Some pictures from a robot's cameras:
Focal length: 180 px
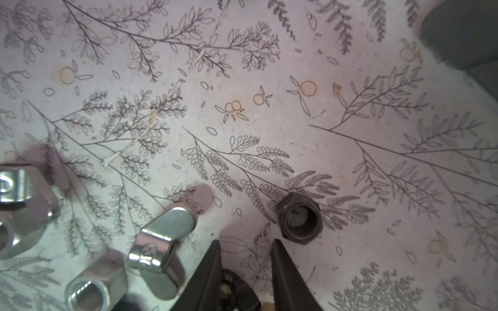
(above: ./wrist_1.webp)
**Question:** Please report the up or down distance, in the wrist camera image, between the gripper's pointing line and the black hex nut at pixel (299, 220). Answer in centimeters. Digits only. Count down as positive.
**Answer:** -1.3

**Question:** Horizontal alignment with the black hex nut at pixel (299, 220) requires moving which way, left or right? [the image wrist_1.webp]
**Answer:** right

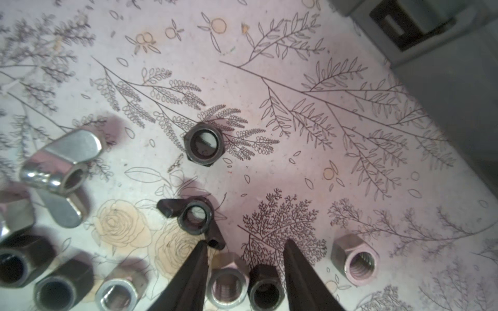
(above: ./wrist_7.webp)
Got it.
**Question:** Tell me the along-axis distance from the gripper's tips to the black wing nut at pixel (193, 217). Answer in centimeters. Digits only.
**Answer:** 1.7

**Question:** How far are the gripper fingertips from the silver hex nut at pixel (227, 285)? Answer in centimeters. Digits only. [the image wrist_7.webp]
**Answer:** 2.7

